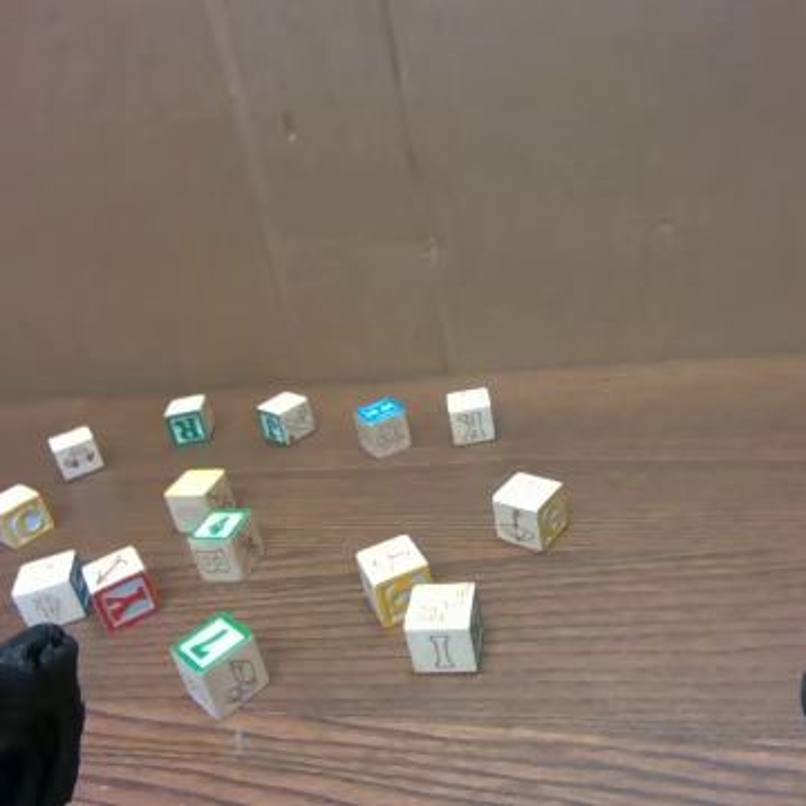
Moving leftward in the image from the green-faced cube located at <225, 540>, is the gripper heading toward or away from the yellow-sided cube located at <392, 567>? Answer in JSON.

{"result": "away from"}

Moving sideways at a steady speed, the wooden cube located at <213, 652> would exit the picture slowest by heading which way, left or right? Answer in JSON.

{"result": "right"}

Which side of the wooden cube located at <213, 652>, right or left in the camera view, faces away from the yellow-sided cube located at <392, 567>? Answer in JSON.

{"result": "left"}

